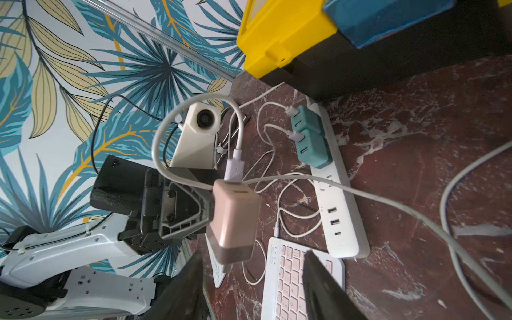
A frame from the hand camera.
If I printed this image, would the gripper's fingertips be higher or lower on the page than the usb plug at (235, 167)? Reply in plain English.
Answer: In the image, the gripper's fingertips appear lower than the usb plug at (235, 167).
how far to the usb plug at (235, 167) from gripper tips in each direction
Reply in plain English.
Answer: 1.5 cm to the left, 1.1 cm up and 7.3 cm forward in the hand's frame.
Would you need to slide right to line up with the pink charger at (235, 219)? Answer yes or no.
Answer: no
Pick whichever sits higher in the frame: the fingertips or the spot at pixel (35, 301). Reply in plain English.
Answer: The fingertips are higher in the frame.
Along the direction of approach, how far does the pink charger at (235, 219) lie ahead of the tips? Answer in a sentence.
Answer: I'd say 2.9 cm.
